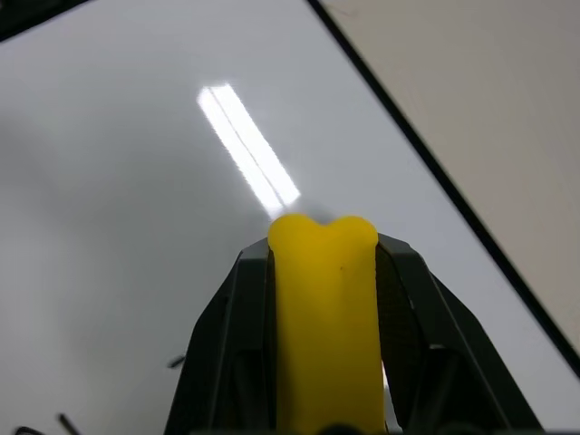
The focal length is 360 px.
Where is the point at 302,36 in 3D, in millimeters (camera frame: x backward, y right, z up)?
(-126, 6, 64)

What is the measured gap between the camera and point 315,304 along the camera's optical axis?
0.081 meters

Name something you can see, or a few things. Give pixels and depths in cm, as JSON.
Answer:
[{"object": "eraser", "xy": [326, 309], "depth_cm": 8.1}]

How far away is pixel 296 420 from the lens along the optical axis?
77mm

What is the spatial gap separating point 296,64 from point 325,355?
9.5 cm

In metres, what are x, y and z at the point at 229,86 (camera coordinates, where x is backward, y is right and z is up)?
(-0.125, -0.019, 0.046)

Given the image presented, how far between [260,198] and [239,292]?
5.3cm

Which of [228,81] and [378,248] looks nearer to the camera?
[378,248]

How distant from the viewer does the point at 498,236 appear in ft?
0.391

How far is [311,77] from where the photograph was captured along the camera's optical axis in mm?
124

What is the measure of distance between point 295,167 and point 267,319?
6.3 centimetres

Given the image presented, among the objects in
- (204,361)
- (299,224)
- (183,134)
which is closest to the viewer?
(204,361)

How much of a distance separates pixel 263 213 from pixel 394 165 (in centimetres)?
4.7

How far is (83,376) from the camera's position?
107 millimetres

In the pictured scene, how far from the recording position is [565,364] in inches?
4.41

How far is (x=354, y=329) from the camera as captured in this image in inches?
3.18

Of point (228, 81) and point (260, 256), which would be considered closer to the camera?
point (260, 256)

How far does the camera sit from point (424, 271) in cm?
7.5
